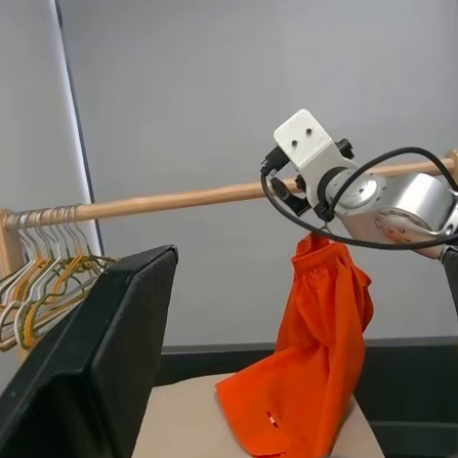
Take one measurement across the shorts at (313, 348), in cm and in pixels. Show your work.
Real size: about 25.7 cm
Edge pixels: (251, 456), (359, 269)
Size in the image = sqrt((359 - 251)^2 + (456 - 269)^2) = 216 px
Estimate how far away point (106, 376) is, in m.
0.064
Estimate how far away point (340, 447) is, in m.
0.446
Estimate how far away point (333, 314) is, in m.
0.518
